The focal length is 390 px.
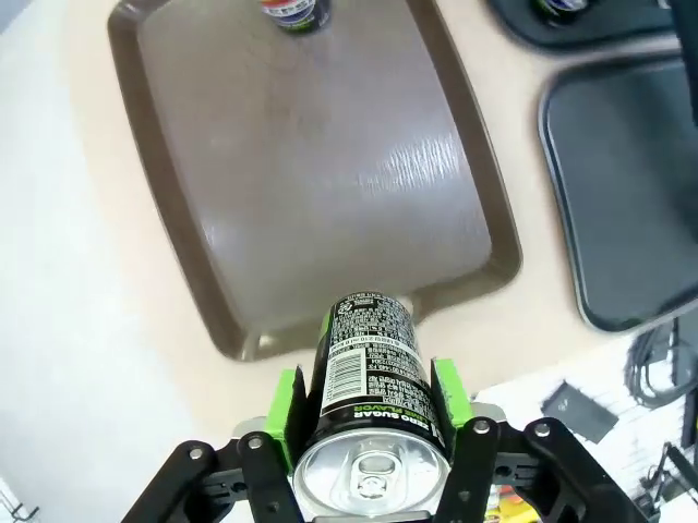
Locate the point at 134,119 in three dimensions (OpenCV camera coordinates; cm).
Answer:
(-20.5, -15.0, 30.3)

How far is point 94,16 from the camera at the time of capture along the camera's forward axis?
0.939 feet

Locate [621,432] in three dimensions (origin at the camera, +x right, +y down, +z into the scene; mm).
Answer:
(467, 266, 550)

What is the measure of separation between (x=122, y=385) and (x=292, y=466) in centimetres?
41.7

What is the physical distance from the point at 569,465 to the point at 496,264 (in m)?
0.264

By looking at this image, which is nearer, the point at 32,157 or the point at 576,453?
the point at 576,453

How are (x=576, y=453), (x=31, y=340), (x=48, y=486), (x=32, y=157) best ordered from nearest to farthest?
1. (x=576, y=453)
2. (x=32, y=157)
3. (x=31, y=340)
4. (x=48, y=486)

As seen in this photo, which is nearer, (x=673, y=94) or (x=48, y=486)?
(x=673, y=94)

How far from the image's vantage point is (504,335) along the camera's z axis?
1.164 ft

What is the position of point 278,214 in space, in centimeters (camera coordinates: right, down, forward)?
(-6.8, -5.9, 33.7)

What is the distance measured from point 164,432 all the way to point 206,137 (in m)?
0.354

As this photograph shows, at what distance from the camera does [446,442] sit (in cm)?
11.1

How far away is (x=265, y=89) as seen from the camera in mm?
306

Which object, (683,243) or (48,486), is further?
(48,486)

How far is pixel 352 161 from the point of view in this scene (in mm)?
320

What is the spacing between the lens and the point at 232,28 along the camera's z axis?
290 mm

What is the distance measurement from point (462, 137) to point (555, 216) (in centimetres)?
11.0

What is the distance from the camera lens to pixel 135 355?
1.310 feet

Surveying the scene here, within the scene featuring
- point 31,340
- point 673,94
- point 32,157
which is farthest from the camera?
point 31,340

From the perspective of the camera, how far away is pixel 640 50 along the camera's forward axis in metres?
0.261

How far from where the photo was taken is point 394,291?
34.9 centimetres

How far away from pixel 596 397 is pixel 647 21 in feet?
1.751

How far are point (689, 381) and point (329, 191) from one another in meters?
0.687
